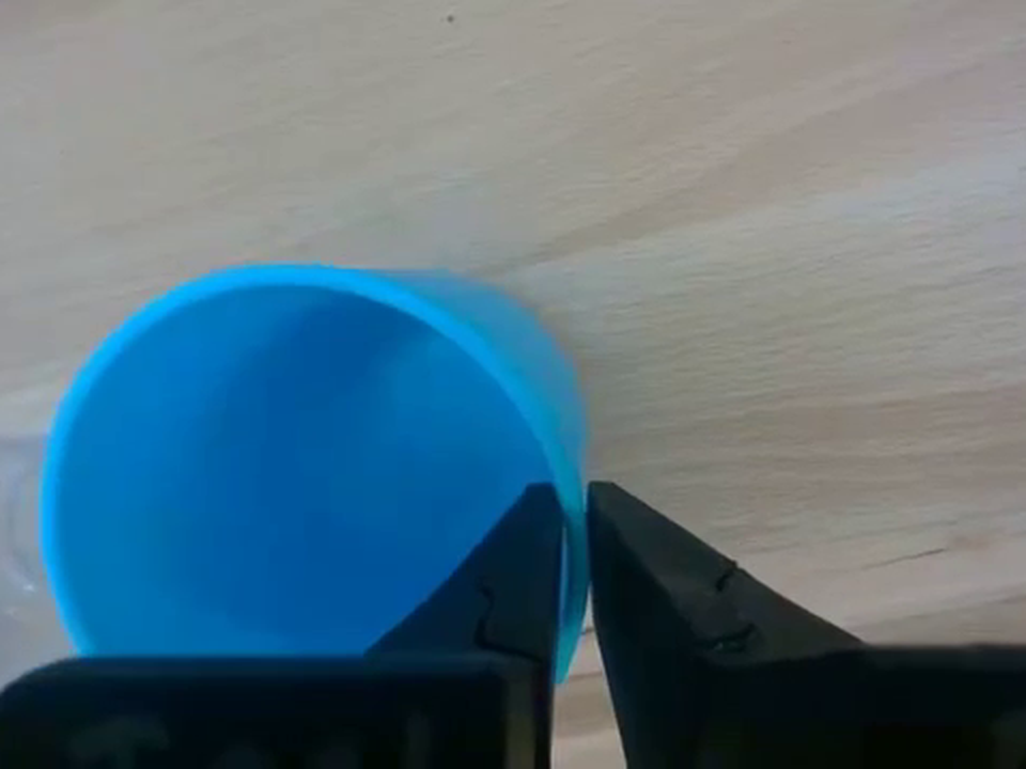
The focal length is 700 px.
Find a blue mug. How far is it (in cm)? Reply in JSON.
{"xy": [317, 417], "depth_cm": 15.7}
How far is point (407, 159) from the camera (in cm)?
18.4
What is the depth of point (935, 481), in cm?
17.8
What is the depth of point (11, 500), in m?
0.22
